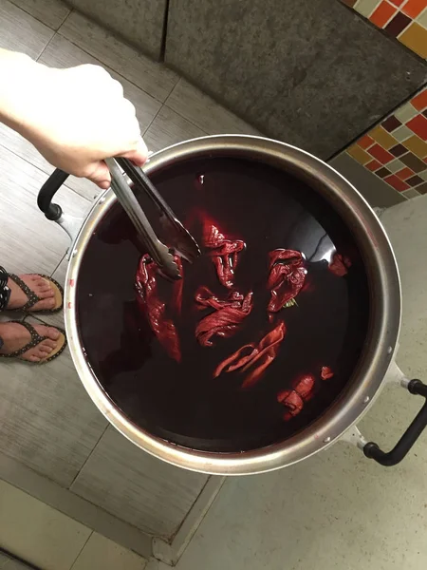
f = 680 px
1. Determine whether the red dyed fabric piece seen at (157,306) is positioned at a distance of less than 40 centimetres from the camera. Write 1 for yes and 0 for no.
0
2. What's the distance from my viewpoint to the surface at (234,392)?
About 93.3 centimetres.
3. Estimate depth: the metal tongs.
About 81.9 centimetres.
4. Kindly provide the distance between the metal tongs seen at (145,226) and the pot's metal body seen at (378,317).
About 34.2 centimetres.
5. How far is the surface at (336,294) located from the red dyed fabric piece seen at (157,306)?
About 24.8 centimetres.
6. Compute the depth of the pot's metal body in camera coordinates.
About 92.4 centimetres.
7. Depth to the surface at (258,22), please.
About 100.9 centimetres.
